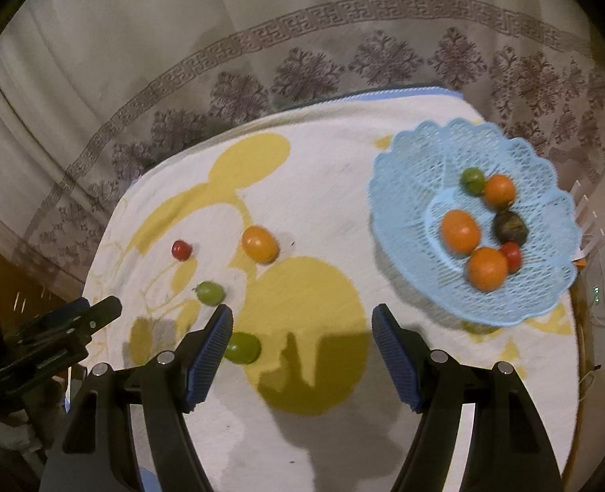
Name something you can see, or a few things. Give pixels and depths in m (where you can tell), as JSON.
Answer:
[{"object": "white router", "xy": [581, 205]}, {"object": "orange fruit", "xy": [260, 244], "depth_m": 0.254}, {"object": "red tomato", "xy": [181, 250], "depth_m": 0.307}, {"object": "light blue lace basket", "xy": [407, 172]}, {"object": "green fruit", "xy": [210, 292], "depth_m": 0.255}]

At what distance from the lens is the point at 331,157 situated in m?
0.312

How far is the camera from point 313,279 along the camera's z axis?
241 mm

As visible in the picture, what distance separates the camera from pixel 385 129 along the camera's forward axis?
0.966ft

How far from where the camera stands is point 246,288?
10.40 inches

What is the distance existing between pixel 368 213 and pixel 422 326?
12.9cm

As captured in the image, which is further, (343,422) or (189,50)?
(189,50)

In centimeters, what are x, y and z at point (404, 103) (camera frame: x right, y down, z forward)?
(15.9, -22.1, 31.2)

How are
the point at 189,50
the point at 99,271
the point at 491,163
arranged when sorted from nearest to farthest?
the point at 491,163 < the point at 189,50 < the point at 99,271

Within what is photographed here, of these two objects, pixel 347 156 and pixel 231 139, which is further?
pixel 231 139

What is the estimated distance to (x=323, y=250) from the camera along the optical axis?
252 millimetres

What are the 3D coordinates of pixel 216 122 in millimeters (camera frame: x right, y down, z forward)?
(-192, -274, 474)

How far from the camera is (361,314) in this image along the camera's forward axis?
0.207 m

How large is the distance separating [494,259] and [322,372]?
174 millimetres

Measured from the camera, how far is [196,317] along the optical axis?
267mm

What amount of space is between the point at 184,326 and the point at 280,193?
0.683 feet

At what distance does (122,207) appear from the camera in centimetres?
47.5

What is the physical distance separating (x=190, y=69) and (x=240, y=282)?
0.420m
